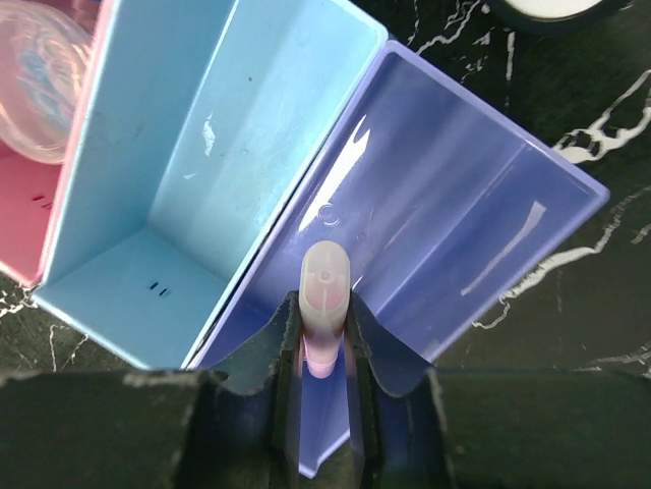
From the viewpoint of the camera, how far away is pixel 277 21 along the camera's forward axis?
169 mm

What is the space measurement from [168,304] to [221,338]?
33mm

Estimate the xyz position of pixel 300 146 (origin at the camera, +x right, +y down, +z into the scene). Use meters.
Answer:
(-0.014, -0.049, 0.190)

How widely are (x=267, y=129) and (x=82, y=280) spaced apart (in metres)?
0.113

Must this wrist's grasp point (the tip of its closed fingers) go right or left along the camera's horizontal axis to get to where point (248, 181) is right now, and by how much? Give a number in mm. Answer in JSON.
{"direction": "left", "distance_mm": 40}

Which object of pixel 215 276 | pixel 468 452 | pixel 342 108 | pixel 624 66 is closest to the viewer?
pixel 468 452

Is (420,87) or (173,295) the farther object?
(173,295)

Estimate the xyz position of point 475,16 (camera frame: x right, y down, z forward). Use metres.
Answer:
(0.058, -0.092, 0.156)

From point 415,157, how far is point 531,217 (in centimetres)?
6.3

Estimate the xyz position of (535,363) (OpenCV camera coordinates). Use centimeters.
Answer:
(11.3, 6.2, 21.6)

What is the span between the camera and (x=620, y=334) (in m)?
0.197

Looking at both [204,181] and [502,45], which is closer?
[502,45]

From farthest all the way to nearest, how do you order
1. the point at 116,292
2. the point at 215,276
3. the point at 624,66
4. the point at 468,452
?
the point at 215,276
the point at 116,292
the point at 624,66
the point at 468,452

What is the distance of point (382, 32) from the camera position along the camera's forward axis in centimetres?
10.3

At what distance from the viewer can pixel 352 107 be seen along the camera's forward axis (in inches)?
4.38

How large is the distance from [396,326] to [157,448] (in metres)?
0.167

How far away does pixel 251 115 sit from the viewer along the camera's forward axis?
189 mm

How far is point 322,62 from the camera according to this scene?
0.563ft

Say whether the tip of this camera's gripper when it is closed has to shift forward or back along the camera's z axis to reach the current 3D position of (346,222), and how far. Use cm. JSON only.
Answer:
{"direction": "forward", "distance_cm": 5.2}

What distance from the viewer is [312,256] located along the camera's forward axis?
0.455ft

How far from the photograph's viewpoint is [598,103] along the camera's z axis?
159mm

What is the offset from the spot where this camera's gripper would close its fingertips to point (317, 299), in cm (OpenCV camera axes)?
(-0.2, -0.4, -2.3)

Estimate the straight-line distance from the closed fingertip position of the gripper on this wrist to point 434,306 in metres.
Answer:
0.049

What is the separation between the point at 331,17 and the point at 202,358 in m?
0.158

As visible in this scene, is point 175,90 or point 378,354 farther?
point 175,90

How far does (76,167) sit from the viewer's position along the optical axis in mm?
144

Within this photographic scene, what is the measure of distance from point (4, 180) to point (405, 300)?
210mm
